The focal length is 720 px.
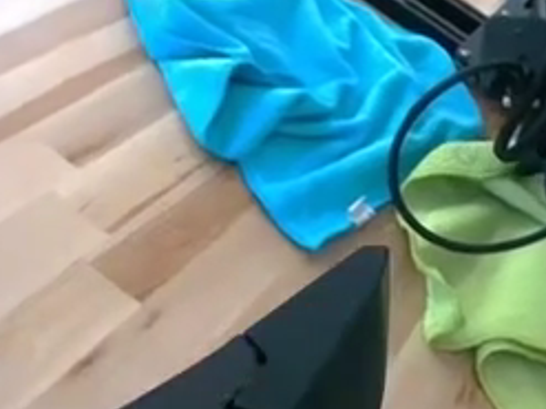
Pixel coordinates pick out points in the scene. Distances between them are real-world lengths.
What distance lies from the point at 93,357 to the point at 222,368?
1.134 ft

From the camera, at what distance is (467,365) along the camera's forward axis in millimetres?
444

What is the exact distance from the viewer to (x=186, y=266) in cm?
44.7

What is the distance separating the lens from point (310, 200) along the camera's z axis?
48.4cm

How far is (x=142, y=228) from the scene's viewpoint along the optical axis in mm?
456

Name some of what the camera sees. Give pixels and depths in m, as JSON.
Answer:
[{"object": "yellow-green towel", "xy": [502, 275], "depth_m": 0.477}]

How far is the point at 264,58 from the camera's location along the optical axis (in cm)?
54.6

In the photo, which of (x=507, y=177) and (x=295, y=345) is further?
(x=507, y=177)

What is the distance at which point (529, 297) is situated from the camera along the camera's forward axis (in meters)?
0.463

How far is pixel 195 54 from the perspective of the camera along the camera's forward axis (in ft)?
1.727

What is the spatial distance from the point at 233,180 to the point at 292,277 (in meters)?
0.081

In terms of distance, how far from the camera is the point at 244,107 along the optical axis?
506mm

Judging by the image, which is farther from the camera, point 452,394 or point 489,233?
point 489,233

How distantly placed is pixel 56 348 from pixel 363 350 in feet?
1.116

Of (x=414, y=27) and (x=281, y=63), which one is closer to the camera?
(x=281, y=63)

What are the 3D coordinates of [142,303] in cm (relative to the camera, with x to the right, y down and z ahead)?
(-6.8, 5.4, 42.6)

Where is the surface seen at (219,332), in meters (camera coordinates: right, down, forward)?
(-0.027, 0.071, 0.424)
